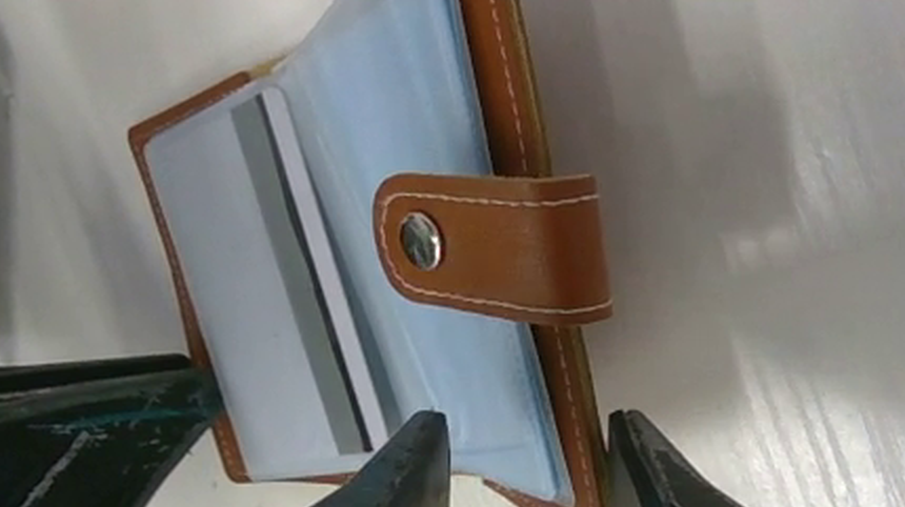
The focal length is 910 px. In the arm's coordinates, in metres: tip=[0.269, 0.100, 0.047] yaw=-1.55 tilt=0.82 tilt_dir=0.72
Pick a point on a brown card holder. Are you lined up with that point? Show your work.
Brown card holder: at (523, 264)
Where the gripper would land if lowered straight down: (560, 406)
Gap right in the image ≈ 0.001 m
Gap up in the image ≈ 0.028 m
Image right, in the arm's axes = (cos(yaw), sin(yaw)) = (cos(-1.55), sin(-1.55)) = (0.021, -1.000)
Image up, in the arm's axes = (-sin(yaw), cos(yaw)) = (1.000, 0.021)
Move = gap right · image right + gap up · image up = 0.001 · (0.021, -1.000) + 0.028 · (1.000, 0.021) = (0.028, 0.000) m
Goal = tip + move = (0.269, 0.100) + (0.028, 0.000) = (0.297, 0.100) m
Distance to move = √(0.028² + 0.000²) = 0.028 m
Lined up (within 0.02 m)? 0.028 ≥ 0.02, so no
